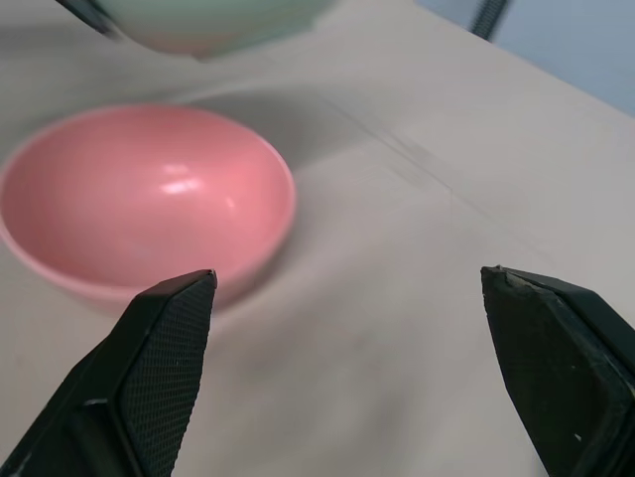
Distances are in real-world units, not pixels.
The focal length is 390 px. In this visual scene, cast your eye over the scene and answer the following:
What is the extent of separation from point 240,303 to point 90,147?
121mm

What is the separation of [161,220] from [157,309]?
18.7 centimetres

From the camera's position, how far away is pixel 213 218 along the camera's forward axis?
25.3 centimetres

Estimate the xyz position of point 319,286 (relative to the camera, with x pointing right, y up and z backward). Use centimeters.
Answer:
(0.5, -3.0, -24.0)

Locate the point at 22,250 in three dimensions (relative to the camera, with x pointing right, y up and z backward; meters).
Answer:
(-0.115, -0.005, -0.153)

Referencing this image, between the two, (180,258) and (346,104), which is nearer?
(180,258)

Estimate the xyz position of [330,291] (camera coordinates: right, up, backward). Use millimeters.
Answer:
(12, -33, -239)

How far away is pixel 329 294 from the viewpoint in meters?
0.237

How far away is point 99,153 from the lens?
0.728ft

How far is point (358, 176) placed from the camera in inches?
12.68

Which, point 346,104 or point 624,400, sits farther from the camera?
point 346,104

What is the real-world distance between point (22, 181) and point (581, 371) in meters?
0.225

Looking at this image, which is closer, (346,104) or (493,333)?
(493,333)

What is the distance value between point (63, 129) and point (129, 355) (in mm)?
190

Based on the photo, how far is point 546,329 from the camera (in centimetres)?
7.2

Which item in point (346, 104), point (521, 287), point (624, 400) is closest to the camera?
point (624, 400)

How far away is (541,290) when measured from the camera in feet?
0.248

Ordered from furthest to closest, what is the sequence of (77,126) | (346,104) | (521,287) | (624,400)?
(346,104) > (77,126) > (521,287) > (624,400)

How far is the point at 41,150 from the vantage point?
19.6cm

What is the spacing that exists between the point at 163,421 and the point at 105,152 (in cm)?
19.8

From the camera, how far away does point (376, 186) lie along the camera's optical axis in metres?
0.320

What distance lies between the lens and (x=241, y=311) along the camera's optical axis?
21.8 centimetres

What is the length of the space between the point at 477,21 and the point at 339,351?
2.745 feet
